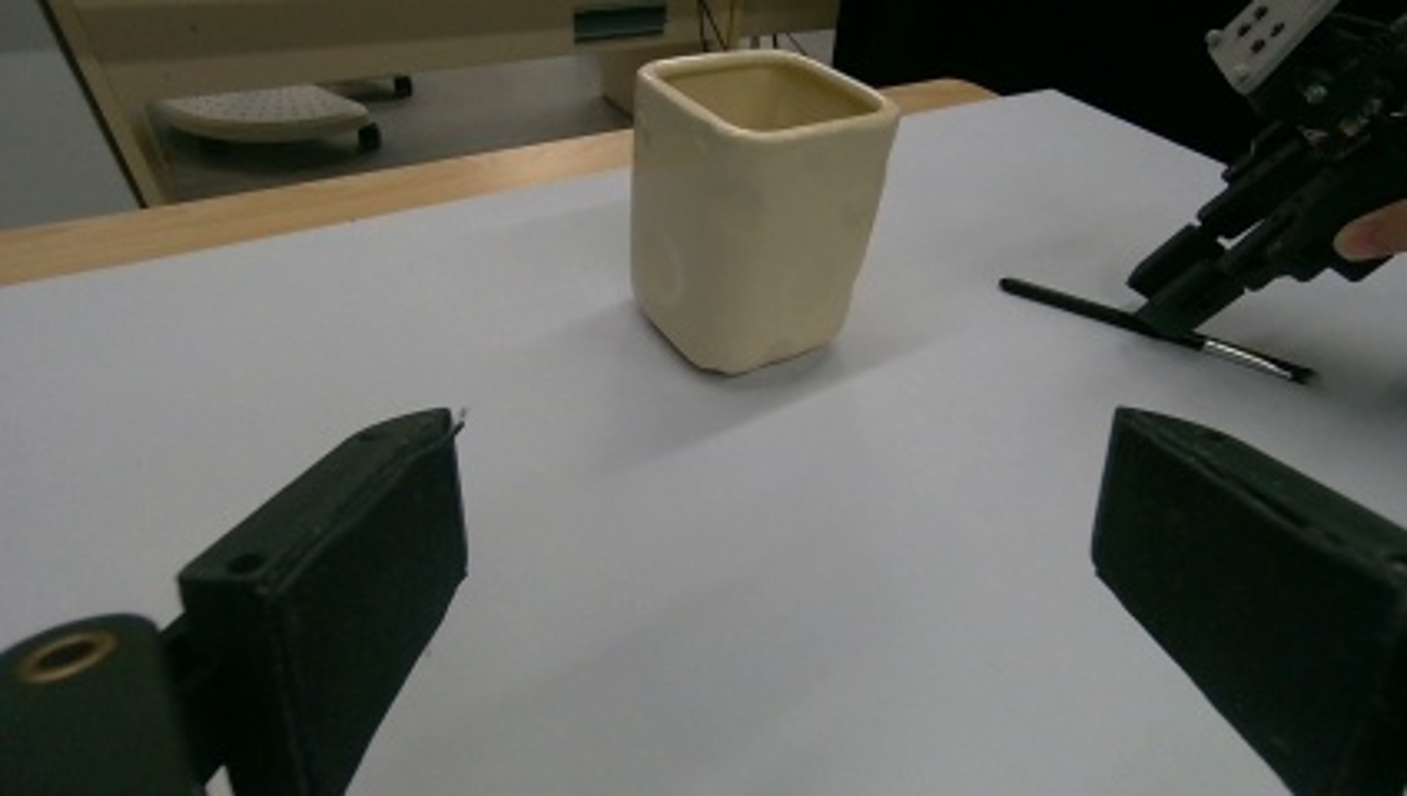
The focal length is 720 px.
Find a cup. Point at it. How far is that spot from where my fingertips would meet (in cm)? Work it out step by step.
Where the fingertips would meet: pixel (770, 439), depth ≈ 11.2 cm
Cup: pixel (711, 263), depth ≈ 26.3 cm
Ahead = object depth − fingertip depth = 26.3 − 11.2 = 15.1 cm
Right of the fingertips ≈ -0.7 cm
Down from the fingertips ≈ -5.5 cm
Distance = √(ahead² + right² + down²) = √(15.1² + (-0.7)² + (-5.5)²) = 16.1 cm
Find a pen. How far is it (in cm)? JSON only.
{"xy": [1023, 290], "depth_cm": 37.6}
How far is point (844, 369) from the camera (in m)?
0.32
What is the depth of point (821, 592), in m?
0.23
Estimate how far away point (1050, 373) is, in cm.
33.0
